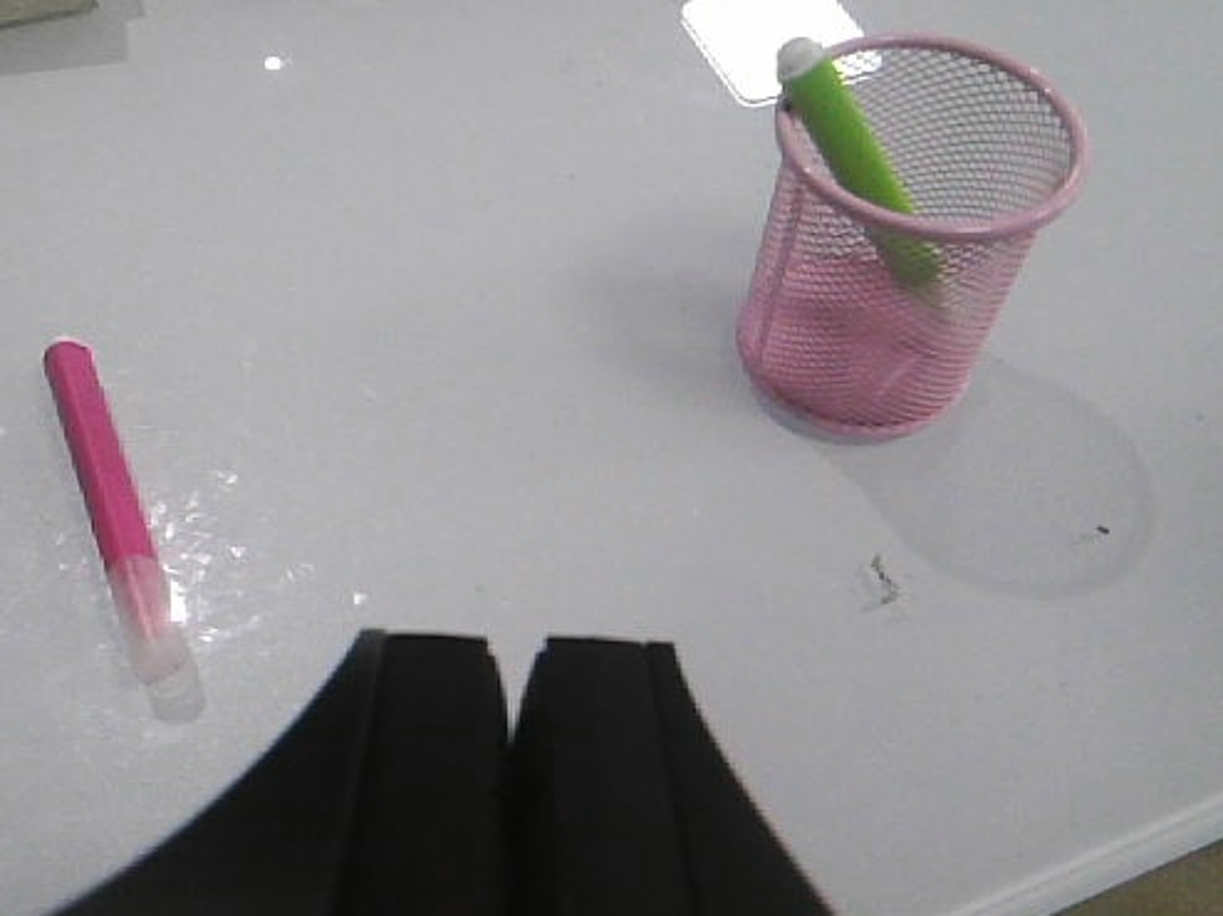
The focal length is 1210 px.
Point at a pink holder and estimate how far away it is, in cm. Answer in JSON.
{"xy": [870, 350], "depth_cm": 37.7}
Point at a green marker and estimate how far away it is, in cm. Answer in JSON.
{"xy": [830, 115], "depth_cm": 35.3}
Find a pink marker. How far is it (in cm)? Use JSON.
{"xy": [154, 642], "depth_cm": 35.9}
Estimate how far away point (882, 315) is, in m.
0.364
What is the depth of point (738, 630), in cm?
36.6
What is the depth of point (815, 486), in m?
0.396
